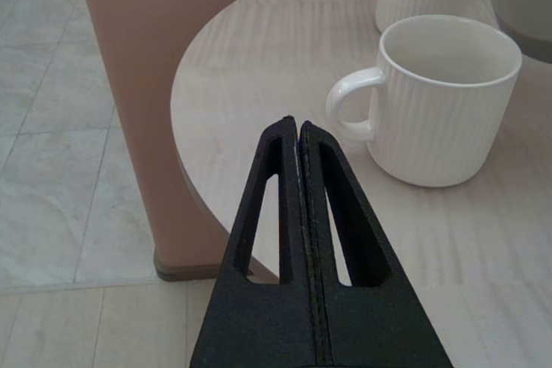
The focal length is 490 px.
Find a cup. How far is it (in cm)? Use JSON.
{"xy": [421, 141], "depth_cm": 31.7}
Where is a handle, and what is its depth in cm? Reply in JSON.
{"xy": [368, 78], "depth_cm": 31.7}
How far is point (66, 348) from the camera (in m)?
0.979
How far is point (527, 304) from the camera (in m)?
0.276
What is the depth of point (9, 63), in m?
1.643
